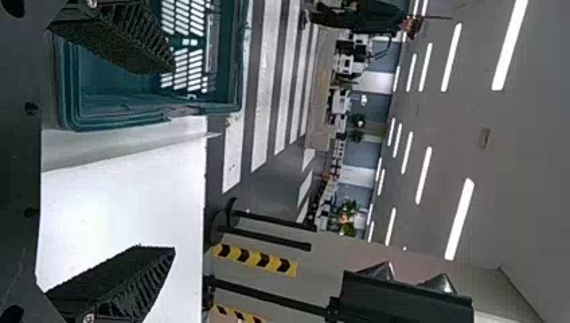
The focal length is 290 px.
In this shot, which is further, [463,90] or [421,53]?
[421,53]

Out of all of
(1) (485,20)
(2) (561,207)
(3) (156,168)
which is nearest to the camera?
(3) (156,168)

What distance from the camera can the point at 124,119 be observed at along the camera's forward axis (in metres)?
0.25

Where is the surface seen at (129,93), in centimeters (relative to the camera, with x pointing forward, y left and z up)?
(43.8, 23.5, 10.1)

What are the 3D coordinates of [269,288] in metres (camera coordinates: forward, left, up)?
(2.604, 0.140, -1.152)

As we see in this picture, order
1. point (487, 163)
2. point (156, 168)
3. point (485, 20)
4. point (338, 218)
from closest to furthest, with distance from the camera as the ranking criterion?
point (156, 168)
point (487, 163)
point (485, 20)
point (338, 218)

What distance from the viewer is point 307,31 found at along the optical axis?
4978mm

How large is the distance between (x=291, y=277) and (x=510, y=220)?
221.8 centimetres

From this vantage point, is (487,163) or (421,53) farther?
(421,53)

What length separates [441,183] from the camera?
5031 mm

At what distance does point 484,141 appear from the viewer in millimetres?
3618

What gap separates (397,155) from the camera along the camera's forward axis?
32.798 feet

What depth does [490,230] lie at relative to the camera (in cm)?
316.3

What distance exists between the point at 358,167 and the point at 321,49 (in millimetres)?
7882

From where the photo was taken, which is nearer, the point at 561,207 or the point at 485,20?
the point at 561,207

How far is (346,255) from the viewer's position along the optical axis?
284.8cm

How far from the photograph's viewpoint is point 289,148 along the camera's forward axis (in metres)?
5.29

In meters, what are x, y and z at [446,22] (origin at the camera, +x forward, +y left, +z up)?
(6.585, -3.687, 3.147)

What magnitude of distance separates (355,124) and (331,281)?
37.959ft

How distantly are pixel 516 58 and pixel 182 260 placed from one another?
160.05 inches

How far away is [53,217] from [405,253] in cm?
313.8

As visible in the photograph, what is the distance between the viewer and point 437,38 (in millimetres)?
7189

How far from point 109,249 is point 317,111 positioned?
6.86 metres
